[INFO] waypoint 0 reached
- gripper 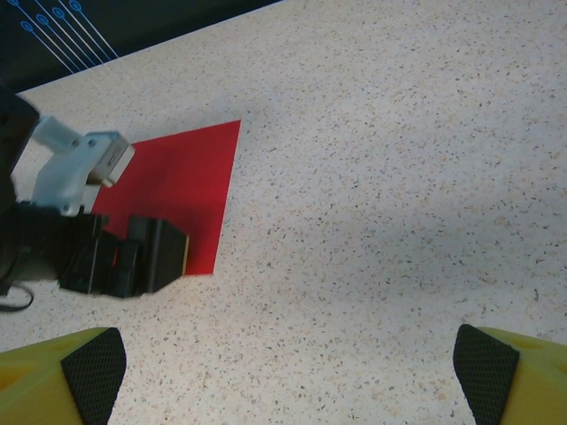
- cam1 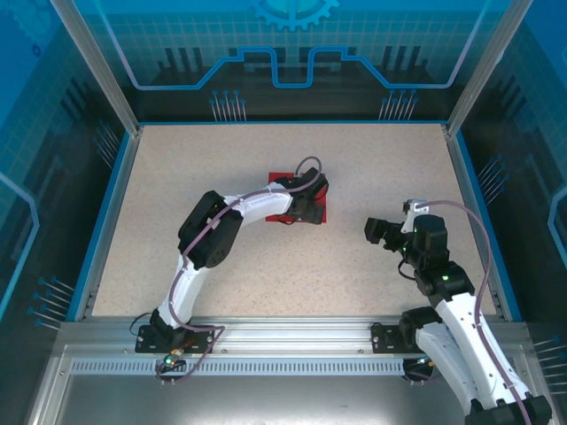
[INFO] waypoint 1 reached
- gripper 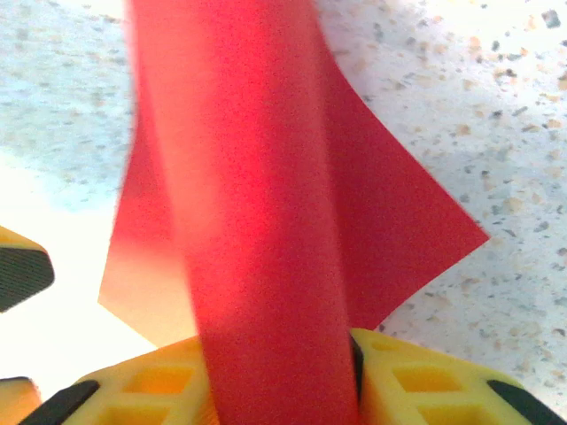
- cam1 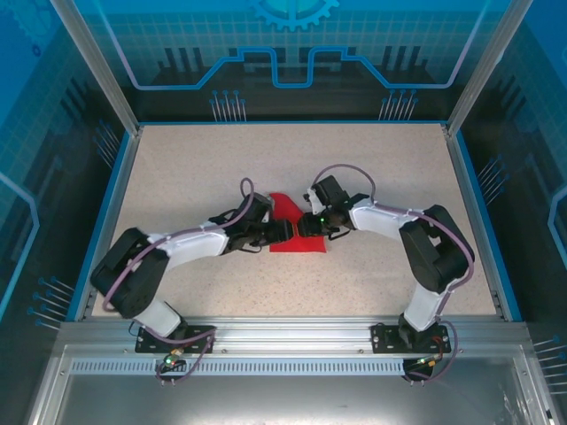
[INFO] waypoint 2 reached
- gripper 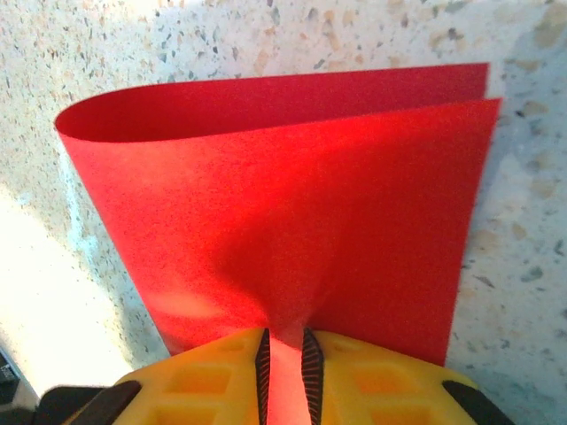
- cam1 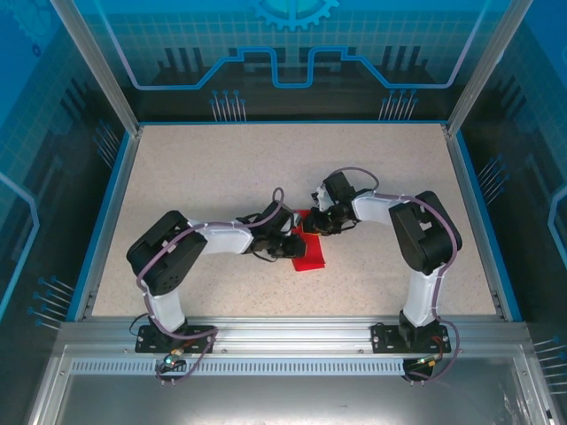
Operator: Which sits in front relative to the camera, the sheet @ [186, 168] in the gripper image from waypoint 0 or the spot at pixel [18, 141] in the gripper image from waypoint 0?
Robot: the spot at pixel [18, 141] in the gripper image from waypoint 0
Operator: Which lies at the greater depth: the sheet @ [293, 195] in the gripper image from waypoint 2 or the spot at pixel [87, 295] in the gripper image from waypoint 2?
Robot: the spot at pixel [87, 295] in the gripper image from waypoint 2
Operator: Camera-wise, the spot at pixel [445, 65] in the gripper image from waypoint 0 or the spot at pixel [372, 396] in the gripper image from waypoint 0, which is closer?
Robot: the spot at pixel [372, 396] in the gripper image from waypoint 0
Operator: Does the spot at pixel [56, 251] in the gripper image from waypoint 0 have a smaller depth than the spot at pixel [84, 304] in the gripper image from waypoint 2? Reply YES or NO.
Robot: NO
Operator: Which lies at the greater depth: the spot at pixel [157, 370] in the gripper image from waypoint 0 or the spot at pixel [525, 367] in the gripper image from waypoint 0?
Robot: the spot at pixel [157, 370] in the gripper image from waypoint 0
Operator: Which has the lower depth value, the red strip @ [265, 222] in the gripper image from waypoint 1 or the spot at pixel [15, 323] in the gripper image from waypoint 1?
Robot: the red strip @ [265, 222] in the gripper image from waypoint 1
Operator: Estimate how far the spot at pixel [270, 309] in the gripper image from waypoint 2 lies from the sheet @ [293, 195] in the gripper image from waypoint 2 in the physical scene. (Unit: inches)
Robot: 1.3 inches
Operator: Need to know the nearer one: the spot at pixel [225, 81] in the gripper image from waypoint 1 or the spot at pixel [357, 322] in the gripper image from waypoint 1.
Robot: the spot at pixel [225, 81] in the gripper image from waypoint 1
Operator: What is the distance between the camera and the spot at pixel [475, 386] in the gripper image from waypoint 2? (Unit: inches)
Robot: 2.4 inches
